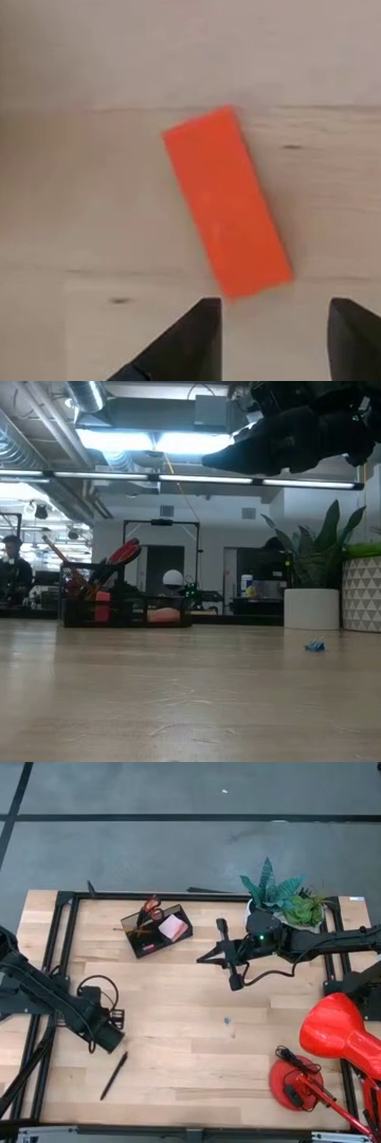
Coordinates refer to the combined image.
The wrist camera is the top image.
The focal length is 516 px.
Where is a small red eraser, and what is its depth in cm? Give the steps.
Pixel: (227, 202)
Edges: (195, 118), (258, 291)
Size in the image = sqrt((258 - 195)**2 + (291 - 118)**2) = 184 px
Physical size ~ 5.1 cm
Depth = focal length * physical size / size in the image = 516 * 5.1 / 184 = 14.3 cm
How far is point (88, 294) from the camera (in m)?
0.155
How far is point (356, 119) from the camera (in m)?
0.139
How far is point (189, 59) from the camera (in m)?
0.145
